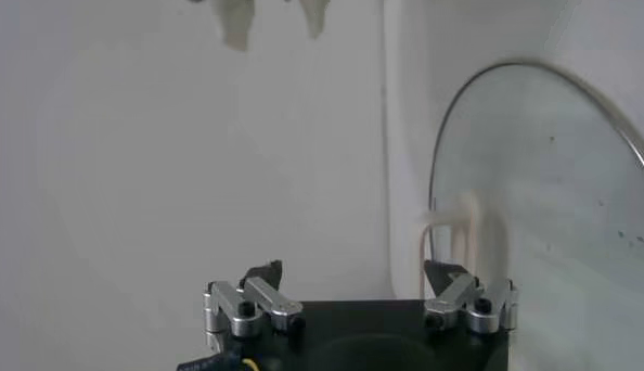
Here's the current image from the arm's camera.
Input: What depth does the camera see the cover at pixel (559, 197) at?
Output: 20.6 cm.
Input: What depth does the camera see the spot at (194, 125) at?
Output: 58.3 cm.
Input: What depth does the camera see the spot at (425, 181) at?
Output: 43.2 cm.
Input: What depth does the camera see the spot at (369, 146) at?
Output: 61.5 cm.
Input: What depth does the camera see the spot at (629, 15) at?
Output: 15.5 cm.
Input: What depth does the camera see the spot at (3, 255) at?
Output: 60.8 cm.
